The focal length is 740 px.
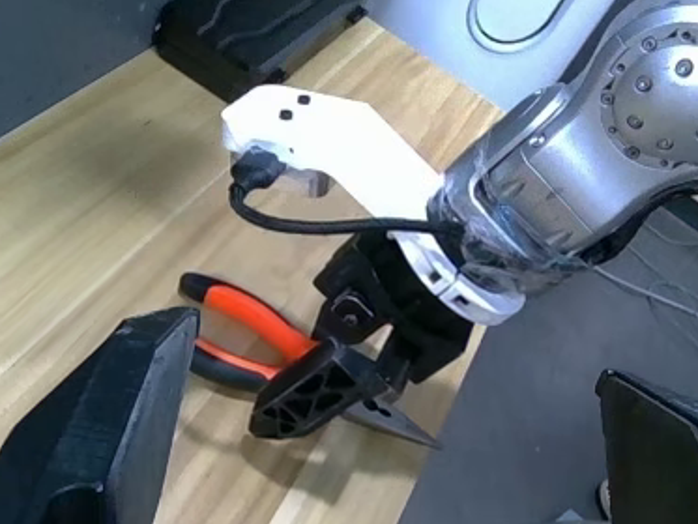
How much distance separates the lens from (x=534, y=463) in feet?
3.725

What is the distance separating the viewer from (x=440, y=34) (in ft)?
3.104

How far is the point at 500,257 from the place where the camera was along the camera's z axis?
0.885 feet

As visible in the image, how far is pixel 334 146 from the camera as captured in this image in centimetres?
29.1

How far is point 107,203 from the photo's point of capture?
438mm

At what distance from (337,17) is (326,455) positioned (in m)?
0.369

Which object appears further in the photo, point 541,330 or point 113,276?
point 541,330

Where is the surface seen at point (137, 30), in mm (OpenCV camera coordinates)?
(-133, -143, 479)

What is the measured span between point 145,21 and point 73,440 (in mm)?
440

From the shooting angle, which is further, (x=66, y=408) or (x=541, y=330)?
(x=541, y=330)

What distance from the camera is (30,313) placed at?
37.4 cm

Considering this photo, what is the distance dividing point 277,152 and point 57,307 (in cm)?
16.3

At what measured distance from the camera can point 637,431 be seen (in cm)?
10.9

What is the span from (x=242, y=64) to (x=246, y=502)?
0.296 metres

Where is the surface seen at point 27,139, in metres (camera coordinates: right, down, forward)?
(-0.189, -0.071, 0.442)

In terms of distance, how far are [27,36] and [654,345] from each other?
130.8 centimetres

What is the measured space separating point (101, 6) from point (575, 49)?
0.724m

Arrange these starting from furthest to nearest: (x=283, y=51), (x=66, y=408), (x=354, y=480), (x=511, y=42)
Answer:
(x=511, y=42) > (x=283, y=51) > (x=354, y=480) > (x=66, y=408)

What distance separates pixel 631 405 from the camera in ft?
0.366

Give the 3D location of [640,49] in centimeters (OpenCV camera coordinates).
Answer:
(8.7, -6.3, 22.6)

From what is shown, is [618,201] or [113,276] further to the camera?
[113,276]

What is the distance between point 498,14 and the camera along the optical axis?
91.7 cm

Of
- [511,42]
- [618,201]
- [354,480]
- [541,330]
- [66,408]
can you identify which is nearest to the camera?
[66,408]
